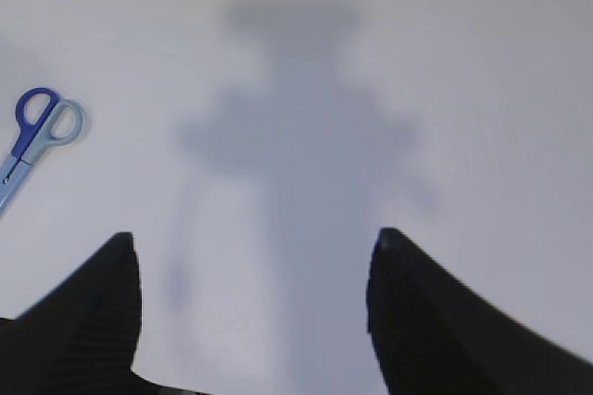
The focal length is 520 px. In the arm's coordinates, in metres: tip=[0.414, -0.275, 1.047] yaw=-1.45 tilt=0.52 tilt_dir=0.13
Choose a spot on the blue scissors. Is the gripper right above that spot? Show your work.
Blue scissors: at (36, 139)
Spot straight below the gripper: (245, 202)
Gap right in the picture ≈ -0.152 m
Gap up in the picture ≈ 0.048 m
Picture right, in the arm's axes = (cos(yaw), sin(yaw)) = (cos(-1.45), sin(-1.45)) = (0.121, -0.993)
Picture up, in the arm's axes = (-sin(yaw), cos(yaw)) = (0.993, 0.121)
Move = gap right × picture right + gap up × picture up = -0.152 × (0.121, -0.993) + 0.048 × (0.993, 0.121) = (0.029, 0.157) m
Goal = tip + move = (0.414, -0.275) + (0.029, 0.157) = (0.443, -0.118) m
Length of the move = √(0.029² + 0.157²) = 0.160 m
Lined up (within 0.02 m)? 0.160 ≥ 0.02, so no
